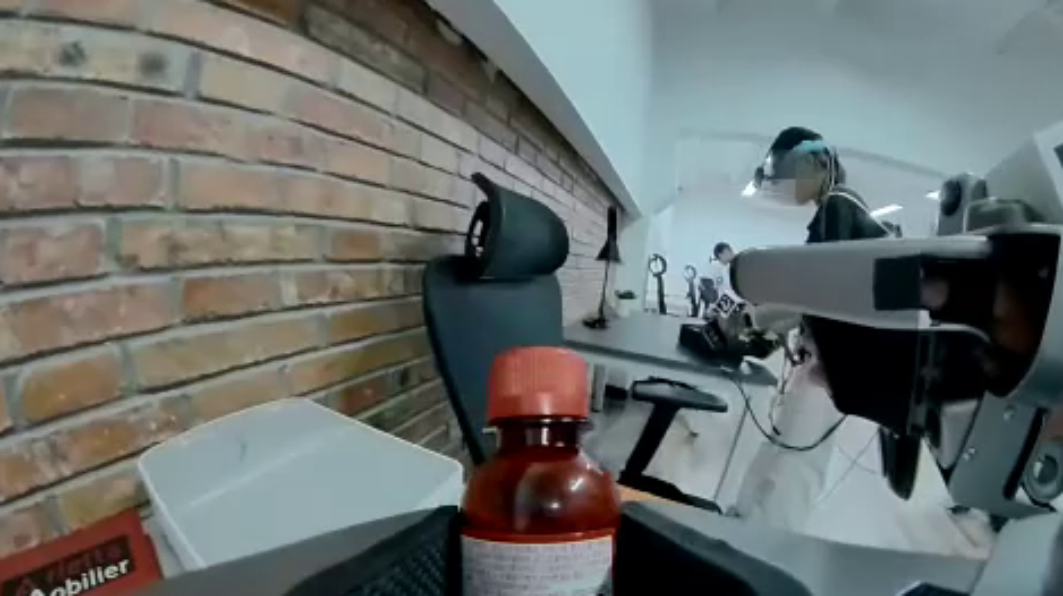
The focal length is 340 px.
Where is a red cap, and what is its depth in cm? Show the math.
Pixel: (533, 381)
Edges: (491, 386), (588, 381)
Span in pixels = √((588 − 491)² + (386 − 381)²) = 97 px
Physical span ≈ 2.6 cm
Distance from the camera = focal length × physical span ÷ span in pixels = 340 × 2.6 ÷ 97 = 9.1 cm
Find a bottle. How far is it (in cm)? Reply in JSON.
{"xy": [542, 511], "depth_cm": 7.1}
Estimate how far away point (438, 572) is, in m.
0.07
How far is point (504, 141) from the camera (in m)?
0.74
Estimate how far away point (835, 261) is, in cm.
9.0
